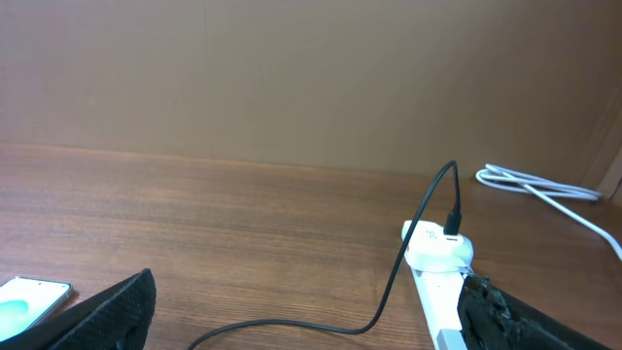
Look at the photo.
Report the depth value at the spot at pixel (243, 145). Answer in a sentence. The spot at pixel (243, 145) lies at roughly 644 mm from the camera.
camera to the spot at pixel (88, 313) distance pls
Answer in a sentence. The z-distance from the camera to the spot at pixel (88, 313) is 67 mm.
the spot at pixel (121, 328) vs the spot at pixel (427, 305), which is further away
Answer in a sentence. Of the two, the spot at pixel (121, 328) and the spot at pixel (427, 305), the farther is the spot at pixel (427, 305).
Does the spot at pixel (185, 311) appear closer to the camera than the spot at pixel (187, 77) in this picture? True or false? True
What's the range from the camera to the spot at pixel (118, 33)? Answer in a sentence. The camera is separated from the spot at pixel (118, 33) by 563 mm.
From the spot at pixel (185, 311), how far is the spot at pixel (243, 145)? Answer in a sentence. The spot at pixel (185, 311) and the spot at pixel (243, 145) are 388 mm apart.
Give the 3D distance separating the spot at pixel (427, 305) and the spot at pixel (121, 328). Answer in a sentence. distance from the spot at pixel (427, 305) to the spot at pixel (121, 328) is roughly 310 mm
